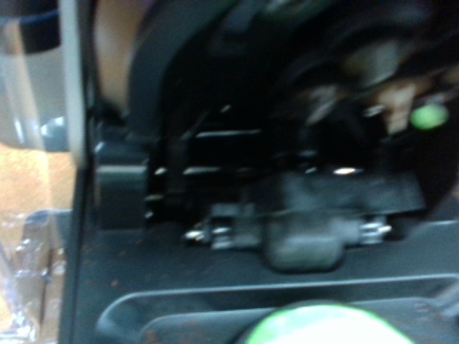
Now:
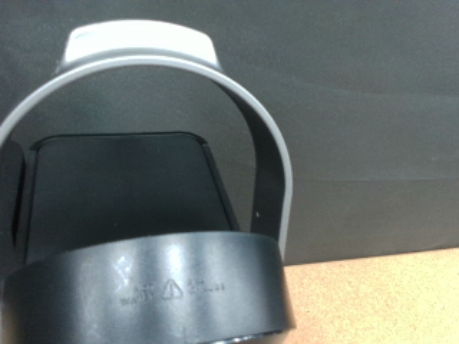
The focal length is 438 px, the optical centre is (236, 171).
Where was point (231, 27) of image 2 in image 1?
out of view
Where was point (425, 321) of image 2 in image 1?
out of view
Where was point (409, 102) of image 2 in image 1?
out of view
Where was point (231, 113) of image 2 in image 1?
out of view
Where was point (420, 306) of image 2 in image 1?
out of view
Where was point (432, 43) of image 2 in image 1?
out of view
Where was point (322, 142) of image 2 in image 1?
out of view
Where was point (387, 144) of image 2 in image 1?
out of view
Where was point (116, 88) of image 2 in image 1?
out of view
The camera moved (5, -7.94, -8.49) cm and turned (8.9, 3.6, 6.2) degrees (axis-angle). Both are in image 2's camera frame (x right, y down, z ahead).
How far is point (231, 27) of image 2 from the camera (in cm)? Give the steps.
Same point in image 1: out of view, so can't triangulate
Depth by eye ≈ 38.0 cm
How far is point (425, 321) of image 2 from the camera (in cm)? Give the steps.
Same point in image 1: out of view, so can't triangulate
Depth by eye ≈ 59.5 cm
